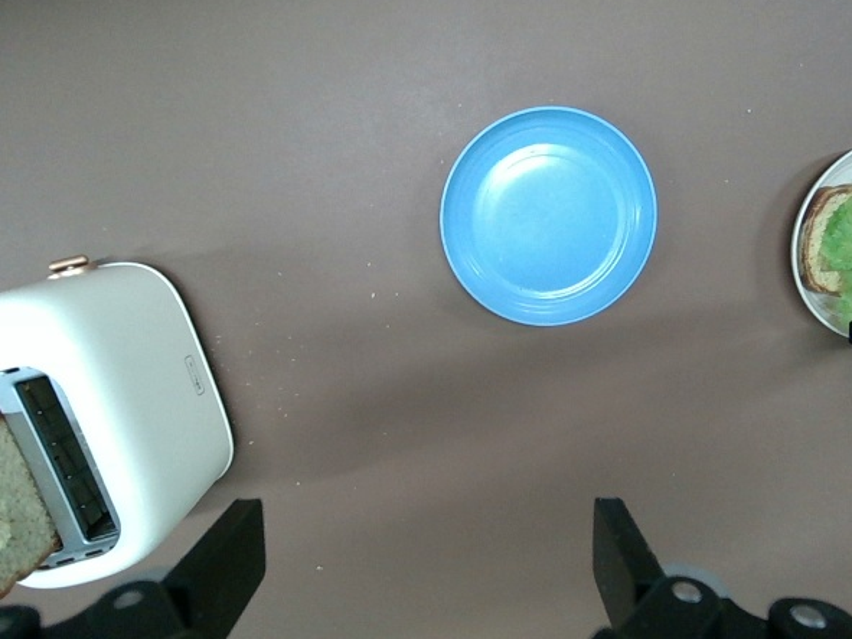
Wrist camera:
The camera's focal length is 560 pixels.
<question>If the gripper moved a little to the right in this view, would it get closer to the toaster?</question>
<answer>no</answer>
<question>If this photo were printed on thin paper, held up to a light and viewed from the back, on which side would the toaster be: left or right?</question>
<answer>right</answer>
